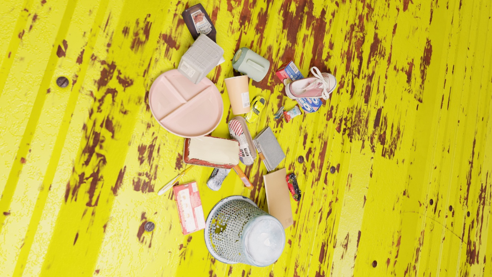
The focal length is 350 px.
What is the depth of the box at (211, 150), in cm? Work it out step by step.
Endpoints: (183, 148), (239, 155)
True size ~ 17.3 cm
Apparent size = sqrt((239 - 183)**2 + (155 - 148)**2) = 56 px
Depth = focal length * true size / apparent size = 350 * 17.3 / 56 = 108.1 cm
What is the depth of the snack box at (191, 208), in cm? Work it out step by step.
Endpoints: (184, 183), (195, 231)
True size ~ 15.3 cm
Apparent size = sqrt((195 - 184)**2 + (231 - 183)**2) = 49 px
Depth = focal length * true size / apparent size = 350 * 15.3 / 49 = 109.3 cm
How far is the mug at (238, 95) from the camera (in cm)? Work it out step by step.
Endpoints: (235, 76), (242, 114)
True size ~ 12.8 cm
Apparent size = sqrt((242 - 235)**2 + (114 - 76)**2) = 39 px
Depth = focal length * true size / apparent size = 350 * 12.8 / 39 = 114.9 cm
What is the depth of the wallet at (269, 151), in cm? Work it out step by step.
Endpoints: (259, 132), (277, 165)
True size ~ 13.2 cm
Apparent size = sqrt((277 - 259)**2 + (165 - 132)**2) = 38 px
Depth = focal length * true size / apparent size = 350 * 13.2 / 38 = 121.6 cm
